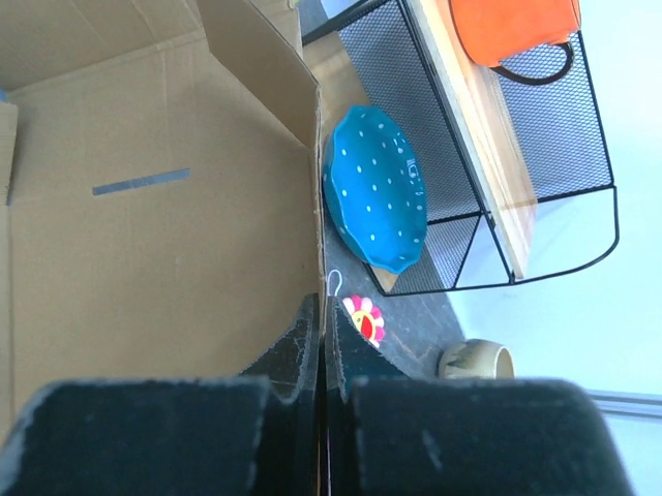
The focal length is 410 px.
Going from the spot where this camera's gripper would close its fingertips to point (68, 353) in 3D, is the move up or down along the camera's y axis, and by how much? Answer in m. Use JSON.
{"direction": "down", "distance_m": 0.034}

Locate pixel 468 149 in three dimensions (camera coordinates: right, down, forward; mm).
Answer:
(120, -86, 348)

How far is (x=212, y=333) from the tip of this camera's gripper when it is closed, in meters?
0.062

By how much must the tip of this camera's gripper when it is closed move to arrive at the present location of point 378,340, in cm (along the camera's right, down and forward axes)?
(5.6, 8.0, 29.8)

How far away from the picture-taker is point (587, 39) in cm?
41.6

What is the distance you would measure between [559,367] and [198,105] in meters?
0.700

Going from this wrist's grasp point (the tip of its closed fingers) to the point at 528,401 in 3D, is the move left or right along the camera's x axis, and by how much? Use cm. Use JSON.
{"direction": "right", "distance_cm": 1.8}

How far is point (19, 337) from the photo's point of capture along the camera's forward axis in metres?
0.219

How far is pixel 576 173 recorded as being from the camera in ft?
1.530

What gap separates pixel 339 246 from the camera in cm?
45.1

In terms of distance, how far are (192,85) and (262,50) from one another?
0.051m

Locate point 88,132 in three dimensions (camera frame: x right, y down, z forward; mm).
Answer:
(-127, -61, 211)

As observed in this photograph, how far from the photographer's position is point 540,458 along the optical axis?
3.0 cm

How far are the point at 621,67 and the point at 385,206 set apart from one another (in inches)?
11.10

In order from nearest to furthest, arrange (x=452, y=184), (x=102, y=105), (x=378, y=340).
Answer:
(x=102, y=105)
(x=378, y=340)
(x=452, y=184)

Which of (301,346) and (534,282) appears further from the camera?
(534,282)

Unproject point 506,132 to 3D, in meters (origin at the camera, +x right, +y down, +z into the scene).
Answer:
(0.191, -0.126, 0.433)

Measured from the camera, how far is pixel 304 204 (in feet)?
0.567

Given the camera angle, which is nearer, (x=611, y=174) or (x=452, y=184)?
(x=611, y=174)

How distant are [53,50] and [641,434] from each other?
80.3cm

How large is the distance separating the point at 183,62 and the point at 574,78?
1.310 ft

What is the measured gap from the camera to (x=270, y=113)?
180 millimetres

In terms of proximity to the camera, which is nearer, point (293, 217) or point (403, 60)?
point (293, 217)

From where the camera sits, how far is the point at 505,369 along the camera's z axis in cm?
57.4

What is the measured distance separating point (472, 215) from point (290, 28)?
0.446 meters

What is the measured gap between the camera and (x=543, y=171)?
48.3 cm

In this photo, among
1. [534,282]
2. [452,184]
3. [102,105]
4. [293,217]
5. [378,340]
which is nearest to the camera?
[293,217]
